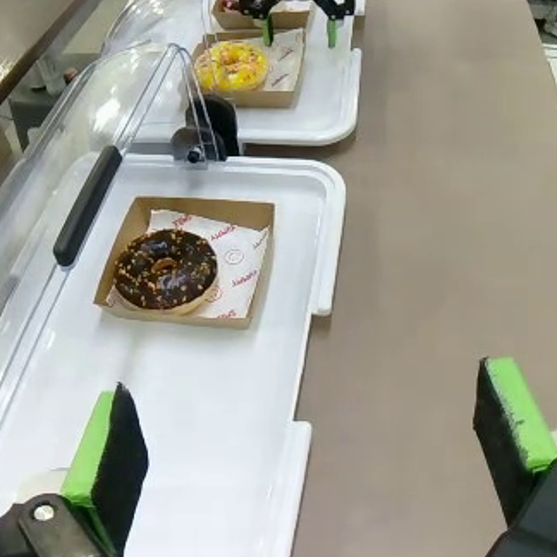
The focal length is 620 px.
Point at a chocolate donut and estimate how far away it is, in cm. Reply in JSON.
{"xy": [167, 270], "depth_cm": 54.7}
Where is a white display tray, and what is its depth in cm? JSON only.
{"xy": [215, 391], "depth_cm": 48.0}
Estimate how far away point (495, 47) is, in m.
0.786
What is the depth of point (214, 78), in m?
0.739
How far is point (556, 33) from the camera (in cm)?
231.5
